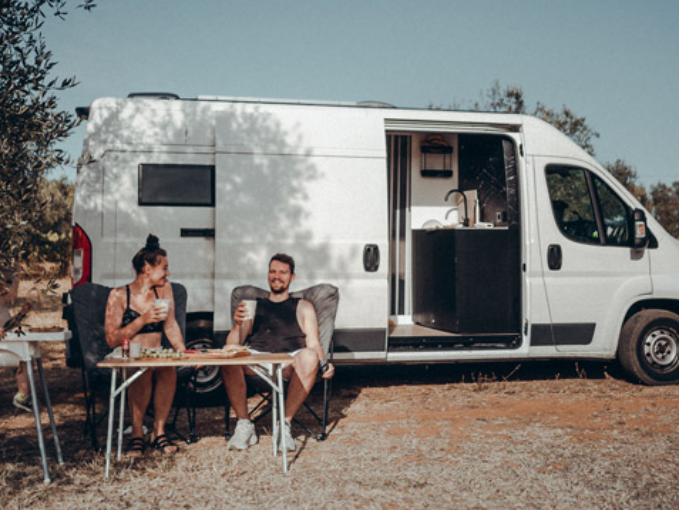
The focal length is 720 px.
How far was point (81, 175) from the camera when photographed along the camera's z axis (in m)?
6.04

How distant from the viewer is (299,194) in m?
6.40

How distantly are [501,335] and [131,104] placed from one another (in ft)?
13.6

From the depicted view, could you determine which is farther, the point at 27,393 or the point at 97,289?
the point at 27,393

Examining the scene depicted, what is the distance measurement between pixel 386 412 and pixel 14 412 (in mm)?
3244

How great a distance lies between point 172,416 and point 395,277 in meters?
3.35

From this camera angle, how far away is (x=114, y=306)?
4.93 meters

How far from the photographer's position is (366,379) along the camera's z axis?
8.14 metres

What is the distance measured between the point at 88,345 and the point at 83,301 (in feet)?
1.06

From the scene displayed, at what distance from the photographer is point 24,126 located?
14.0 ft

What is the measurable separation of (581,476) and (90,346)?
3366mm

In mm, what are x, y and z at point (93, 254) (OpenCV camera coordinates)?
(-2068, -6, 5971)

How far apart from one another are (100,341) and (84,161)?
1.34 meters

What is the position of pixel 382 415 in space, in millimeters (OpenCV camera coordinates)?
(371, 1396, 6270)

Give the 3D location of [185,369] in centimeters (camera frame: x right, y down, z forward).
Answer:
(-115, 86, 532)

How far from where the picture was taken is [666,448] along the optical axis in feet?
16.8

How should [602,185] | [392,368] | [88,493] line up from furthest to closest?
[392,368] → [602,185] → [88,493]

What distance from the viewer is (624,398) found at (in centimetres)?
687

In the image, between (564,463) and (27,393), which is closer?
(564,463)

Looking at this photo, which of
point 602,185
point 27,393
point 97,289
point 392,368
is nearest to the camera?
point 97,289

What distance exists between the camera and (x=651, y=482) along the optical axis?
4.37 metres

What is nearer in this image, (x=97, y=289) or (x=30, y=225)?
(x=30, y=225)

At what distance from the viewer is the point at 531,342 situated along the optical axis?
7.04 meters
